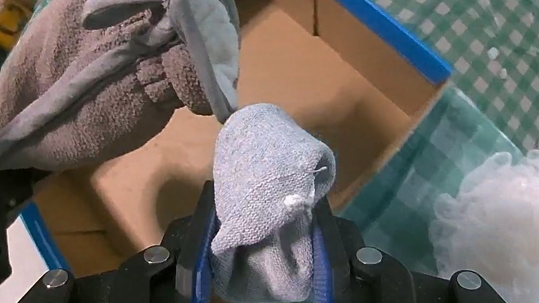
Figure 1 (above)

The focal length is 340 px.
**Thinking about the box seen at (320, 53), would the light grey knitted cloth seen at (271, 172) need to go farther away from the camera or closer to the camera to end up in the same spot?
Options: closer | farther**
farther

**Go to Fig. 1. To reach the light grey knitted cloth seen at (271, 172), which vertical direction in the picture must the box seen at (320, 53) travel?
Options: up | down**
down

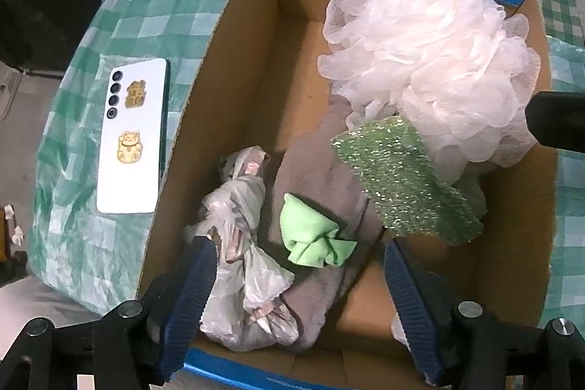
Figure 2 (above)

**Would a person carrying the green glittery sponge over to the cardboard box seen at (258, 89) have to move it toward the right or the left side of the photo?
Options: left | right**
left

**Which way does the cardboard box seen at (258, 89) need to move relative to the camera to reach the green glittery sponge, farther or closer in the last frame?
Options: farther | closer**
closer

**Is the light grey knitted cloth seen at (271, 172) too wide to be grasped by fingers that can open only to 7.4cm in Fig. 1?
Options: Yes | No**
No

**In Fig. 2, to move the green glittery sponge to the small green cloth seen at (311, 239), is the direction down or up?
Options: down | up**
down

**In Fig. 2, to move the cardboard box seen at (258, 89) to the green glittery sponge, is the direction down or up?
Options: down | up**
down

